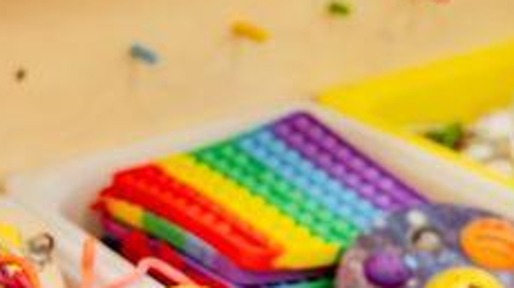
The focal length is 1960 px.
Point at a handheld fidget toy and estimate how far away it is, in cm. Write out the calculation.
Pixel: (258, 199)
Opposite edges: (97, 206), (414, 190)
Size in pixels = sqrt((414 - 97)^2 + (206 - 190)^2) = 317 px
Real size: about 19.3 cm
Distance from the camera = focal length * real size / size in pixels = 1960 * 19.3 / 317 = 119.3 cm
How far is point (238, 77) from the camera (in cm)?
128.5
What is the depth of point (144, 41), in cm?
121.9
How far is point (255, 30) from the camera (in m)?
1.244
